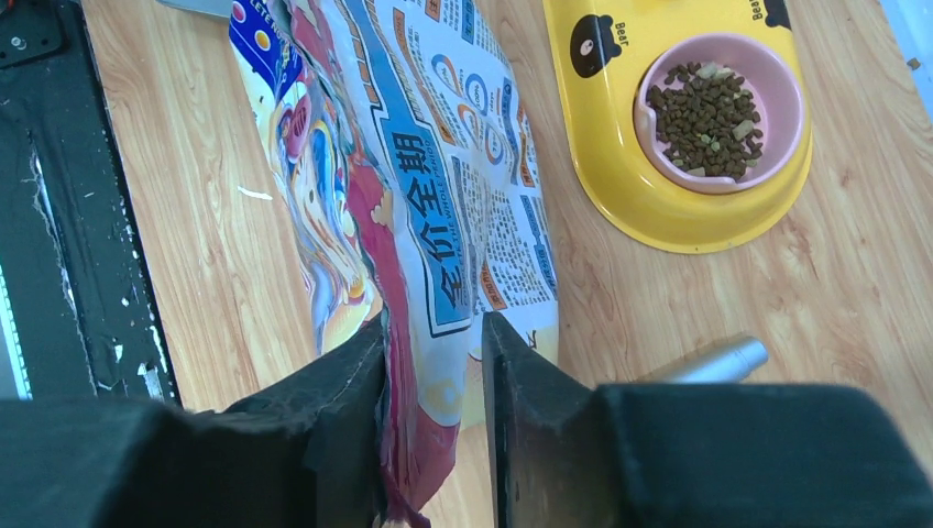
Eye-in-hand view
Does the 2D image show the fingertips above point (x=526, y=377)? Yes
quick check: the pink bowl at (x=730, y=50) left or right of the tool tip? Right
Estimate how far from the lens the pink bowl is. Approx. 380 millimeters
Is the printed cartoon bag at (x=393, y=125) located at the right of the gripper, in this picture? No
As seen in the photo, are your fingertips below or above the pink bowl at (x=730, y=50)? Below
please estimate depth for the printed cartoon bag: Approx. 162 millimeters
